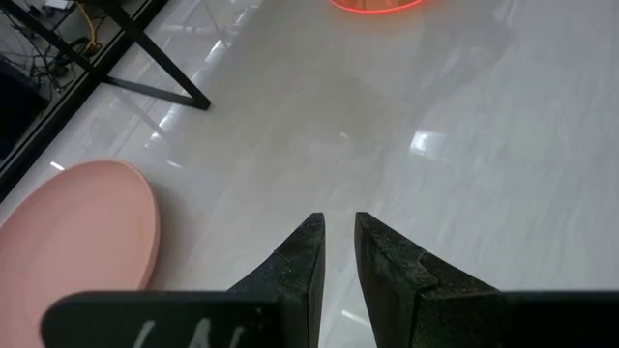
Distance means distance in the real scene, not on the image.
pixel [403, 220] to pixel [122, 89] dist - 383 millimeters
camera-to-pixel [548, 286] distance - 190 millimeters
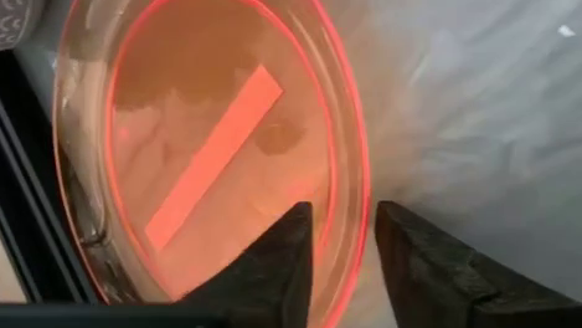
pixel [496, 266] to pixel [369, 129] dist - 47 millimeters
camera-to-pixel [524, 65] distance - 84 millimeters
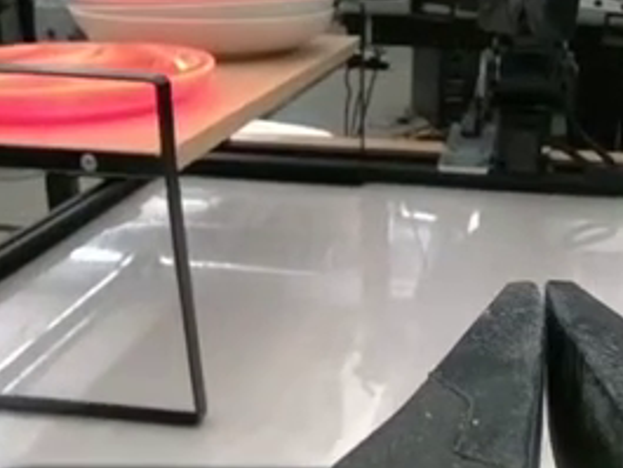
pixel [384, 135] to pixel [48, 429] dist - 605 millimeters
camera-to-pixel [297, 212] distance - 701 millimeters
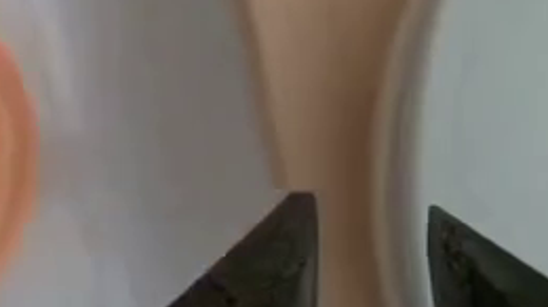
pixel [485, 198] to pixel [319, 51] dist - 65 millimeters
camera-to-pixel [485, 198] distance - 194 millimeters
